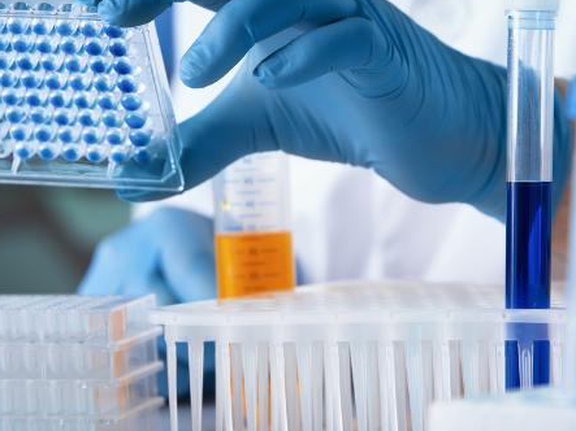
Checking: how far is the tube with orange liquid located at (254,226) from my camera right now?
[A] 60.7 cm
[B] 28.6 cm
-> A
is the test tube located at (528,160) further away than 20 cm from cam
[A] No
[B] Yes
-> B
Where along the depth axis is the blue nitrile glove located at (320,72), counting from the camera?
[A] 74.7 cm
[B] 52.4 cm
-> B
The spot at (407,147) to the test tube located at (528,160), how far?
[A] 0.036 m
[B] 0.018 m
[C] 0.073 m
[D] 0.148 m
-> C
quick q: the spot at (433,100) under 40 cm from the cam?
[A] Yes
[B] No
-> B
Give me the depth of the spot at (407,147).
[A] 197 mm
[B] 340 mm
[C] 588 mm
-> C
